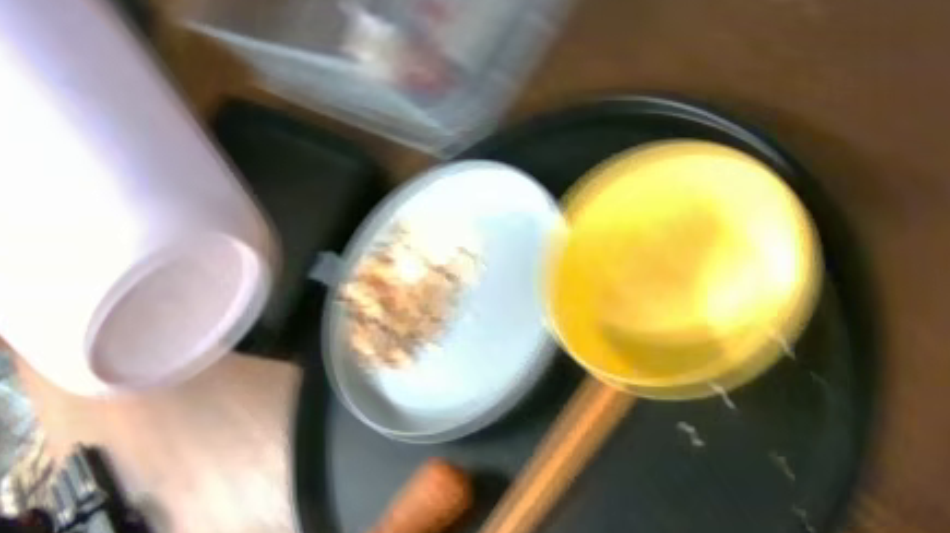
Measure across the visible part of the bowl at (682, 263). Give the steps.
Actual span: about 12.6 cm
Edges: (684, 140), (684, 398)
Span in the image = 398 - 140 = 258 px
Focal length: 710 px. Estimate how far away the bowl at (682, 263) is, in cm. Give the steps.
Distance from the camera = focal length * actual span / span in the image = 710 * 12.6 / 258 = 34.7 cm
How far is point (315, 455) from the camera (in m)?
0.509
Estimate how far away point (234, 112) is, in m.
0.715
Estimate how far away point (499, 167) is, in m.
0.473
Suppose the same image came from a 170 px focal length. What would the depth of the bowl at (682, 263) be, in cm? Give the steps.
Distance from the camera = focal length * actual span / span in the image = 170 * 12.6 / 258 = 8.3 cm
